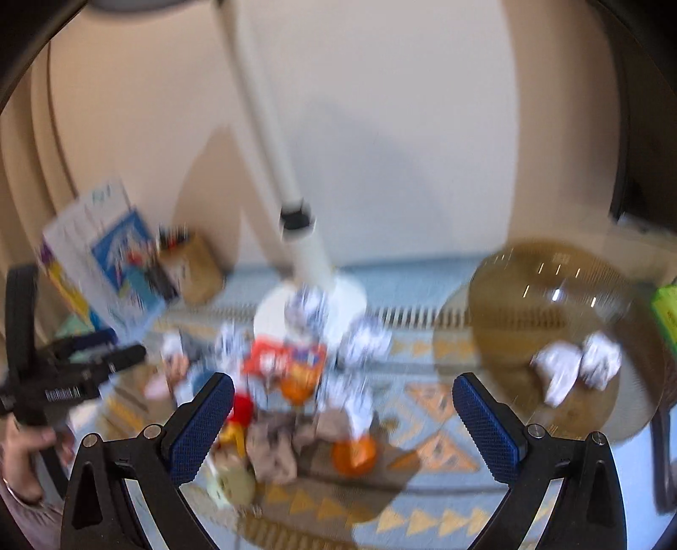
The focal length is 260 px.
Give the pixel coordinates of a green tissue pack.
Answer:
[667, 313]

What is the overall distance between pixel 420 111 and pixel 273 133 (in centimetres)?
16.1

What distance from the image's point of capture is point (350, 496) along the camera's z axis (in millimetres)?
186

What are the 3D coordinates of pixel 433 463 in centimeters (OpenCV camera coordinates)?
(8.5, 15.6, 19.4)

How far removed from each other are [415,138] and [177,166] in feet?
1.207

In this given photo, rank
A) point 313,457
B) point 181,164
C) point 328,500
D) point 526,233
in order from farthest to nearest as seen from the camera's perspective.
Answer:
point 181,164 → point 526,233 → point 313,457 → point 328,500

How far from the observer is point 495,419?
0.219 feet

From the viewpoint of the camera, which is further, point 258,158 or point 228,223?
point 228,223

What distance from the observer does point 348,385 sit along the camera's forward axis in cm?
22.3

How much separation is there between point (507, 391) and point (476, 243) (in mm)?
205

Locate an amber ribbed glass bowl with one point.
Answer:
[563, 330]

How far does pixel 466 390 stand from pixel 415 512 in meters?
0.170

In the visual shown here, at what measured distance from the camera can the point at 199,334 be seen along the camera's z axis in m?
0.385

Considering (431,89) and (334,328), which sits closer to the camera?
(431,89)

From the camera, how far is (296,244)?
0.302 meters

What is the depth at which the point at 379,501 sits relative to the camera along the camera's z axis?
177 mm

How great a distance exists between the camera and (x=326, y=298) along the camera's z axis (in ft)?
1.024

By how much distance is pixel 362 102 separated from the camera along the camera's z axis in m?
0.235

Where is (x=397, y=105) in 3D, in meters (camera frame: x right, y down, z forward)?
(0.063, -0.210, 0.228)
